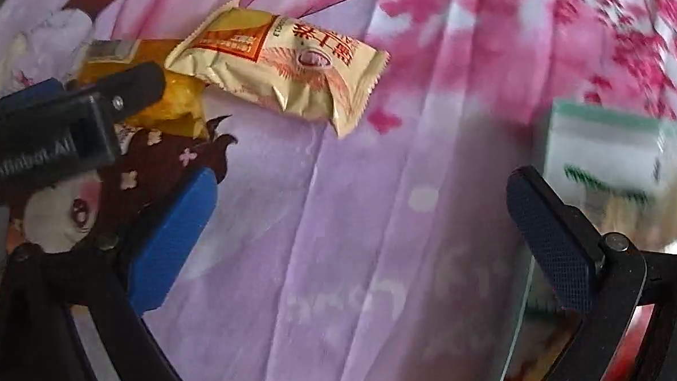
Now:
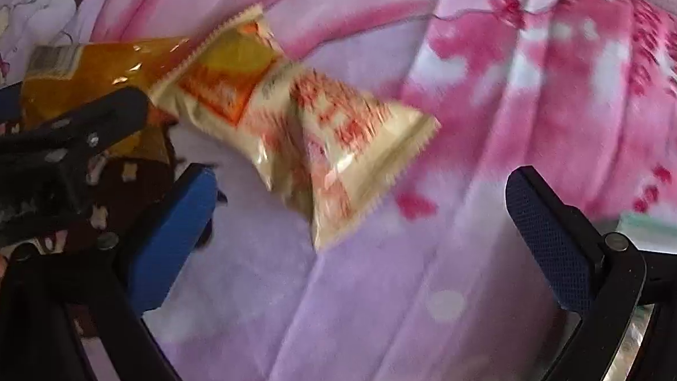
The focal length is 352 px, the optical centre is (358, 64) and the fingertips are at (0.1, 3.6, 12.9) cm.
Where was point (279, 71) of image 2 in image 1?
[281, 21]
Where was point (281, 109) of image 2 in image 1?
[288, 43]
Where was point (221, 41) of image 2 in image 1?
[226, 15]
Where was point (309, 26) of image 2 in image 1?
[289, 7]
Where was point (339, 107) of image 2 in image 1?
[331, 38]
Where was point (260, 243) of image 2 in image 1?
[268, 165]
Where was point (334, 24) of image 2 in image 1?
[307, 3]
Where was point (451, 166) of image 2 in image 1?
[408, 89]
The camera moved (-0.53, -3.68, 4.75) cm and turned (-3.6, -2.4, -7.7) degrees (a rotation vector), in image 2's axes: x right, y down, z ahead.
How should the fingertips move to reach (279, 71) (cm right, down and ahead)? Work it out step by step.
Match in image 1: (281, 21)
Lens distortion: small
Without the rotation = (281, 21) rotated by (3.6, 2.4, 7.7) degrees = (303, -10)
Shift in y = -10 − 71 = -81 px
Pixels from centre = -10 − 64 = -74 px
Depth = (focal length × move down − pixels from centre × move ahead) ÷ shift = (352 × (-3.68) − (-74) × 4.75) ÷ (-81) = (-1295.36 − (-351.5)) ÷ (-81) = -943.86 ÷ (-81) = 11.7 cm
Right of the camera = (x − centre x) × depth ÷ focal length = (279 − 358) × 11.7 ÷ 352 = -2.6 cm
Down from the camera = (y − centre y) × depth ÷ focal length = (71 − 64) × 11.7 ÷ 352 = 0.2 cm
Offset = (right, down, depth) − fingertips = (-2.6, 0.2, 11.7) − (0.1, 3.6, 12.9) = (-2.7, -3.4, -1.2) cm
Between the fingers? no
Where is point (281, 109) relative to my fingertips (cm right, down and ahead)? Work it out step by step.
Match in image 1: (288, 43)
Lens distortion: small
Without the rotation = (288, 43) rotated by (3.6, 2.4, 7.7) degrees = (308, 13)
Shift in y = 13 − 109 = -96 px
Pixels from centre = 13 − 64 = -51 px
Depth = (focal length × move down − pixels from centre × move ahead) ÷ shift = (352 × (-3.68) − (-51) × 4.75) ÷ (-96) = (-1295.36 − (-242.25)) ÷ (-96) = -1053.11 ÷ (-96) = 11.0 cm
Right of the camera = (x − centre x) × depth ÷ focal length = (281 − 358) × 11.0 ÷ 352 = -2.4 cm
Down from the camera = (y − centre y) × depth ÷ focal length = (109 − 64) × 11.0 ÷ 352 = 1.4 cm
Offset = (right, down, depth) − fingertips = (-2.4, 1.4, 11.0) − (0.1, 3.6, 12.9) = (-2.5, -2.2, -1.9) cm
Between the fingers? no
